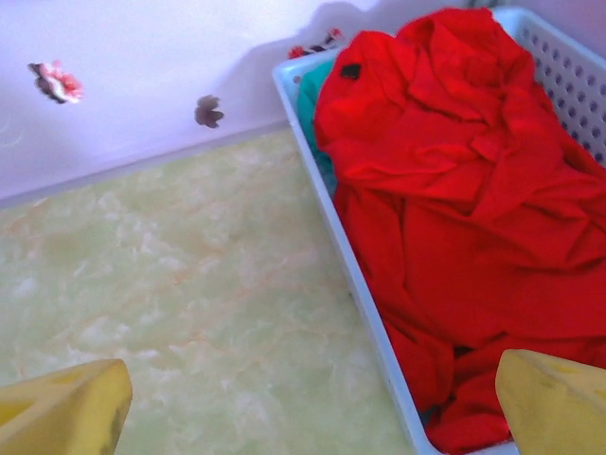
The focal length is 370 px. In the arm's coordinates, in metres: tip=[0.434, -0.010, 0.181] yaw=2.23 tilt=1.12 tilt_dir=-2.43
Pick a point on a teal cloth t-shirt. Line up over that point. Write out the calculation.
Teal cloth t-shirt: pixel (311, 95)
Going straight down, the gripper lands: below the picture
Error right in the picture ≈ -0.005 m
Error up in the picture ≈ 0.272 m
Picture right, in the arm's axes = (cos(yaw), sin(yaw)) = (cos(2.23), sin(2.23)) = (-0.612, 0.790)
Picture up, in the arm's axes = (-sin(yaw), cos(yaw)) = (-0.790, -0.612)
Move = error right × picture right + error up × picture up = -0.005 × (-0.612, 0.790) + 0.272 × (-0.790, -0.612) = (-0.212, -0.170) m
New position = tip + move = (0.434, -0.010) + (-0.212, -0.170) = (0.222, -0.180) m
Distance to move = √((-0.212)² + (-0.170)²) = 0.272 m
Lined up before the move (within 0.02 m)? 0.272 ≥ 0.02, so no
